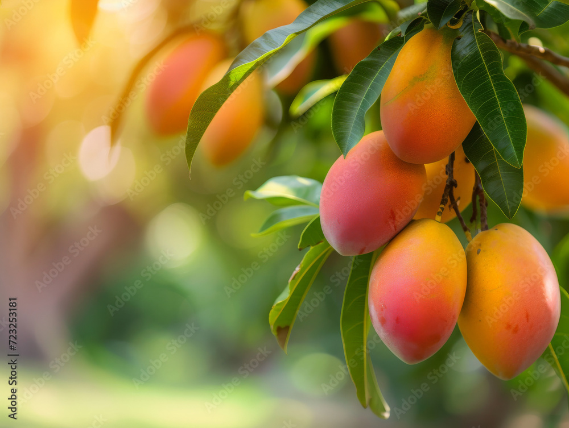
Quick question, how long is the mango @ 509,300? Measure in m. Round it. 0.10 meters.
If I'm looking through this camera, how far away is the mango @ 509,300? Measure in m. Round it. 0.38 meters.
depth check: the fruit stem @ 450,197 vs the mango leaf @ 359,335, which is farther The mango leaf.
